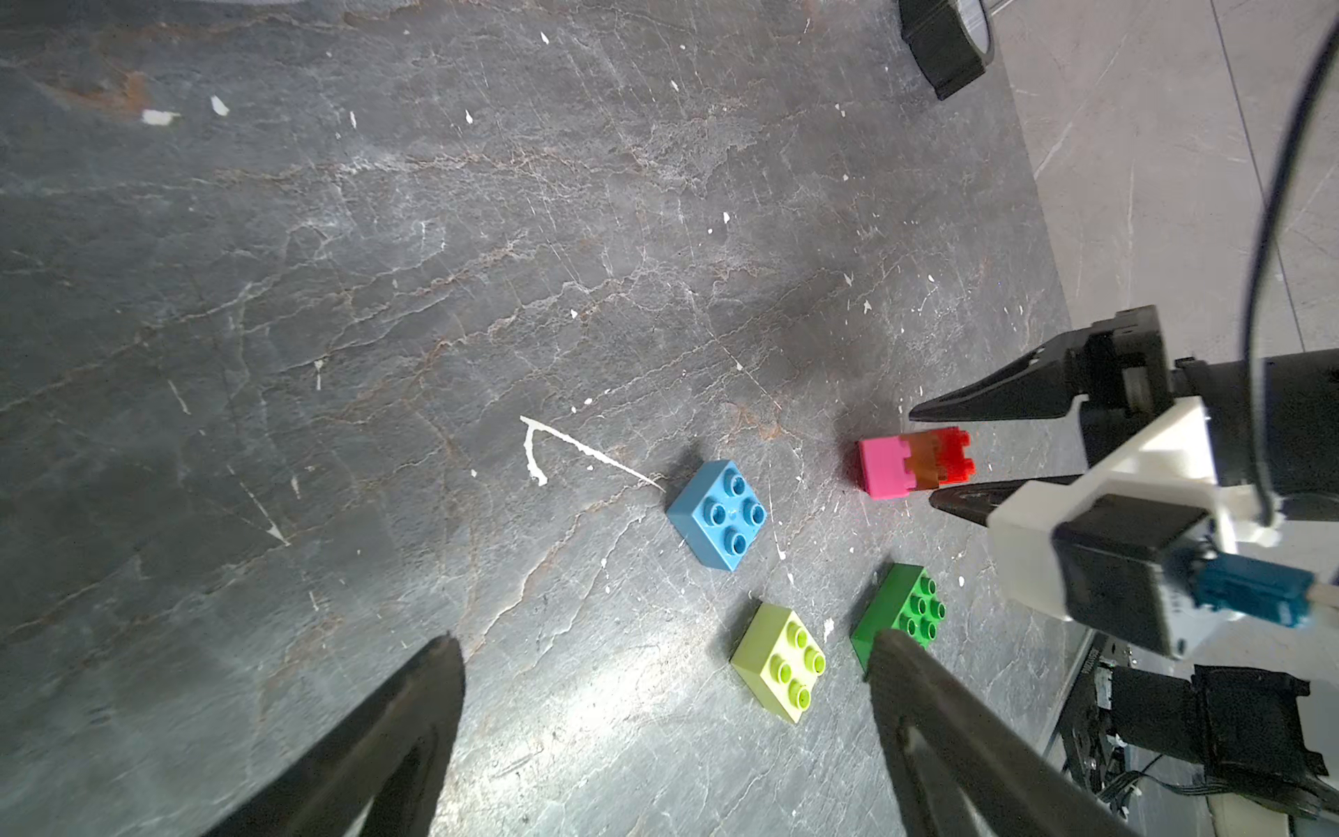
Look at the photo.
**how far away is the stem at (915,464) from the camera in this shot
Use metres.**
Roughly 0.273 metres.

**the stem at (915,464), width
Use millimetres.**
Maybe 31 millimetres.

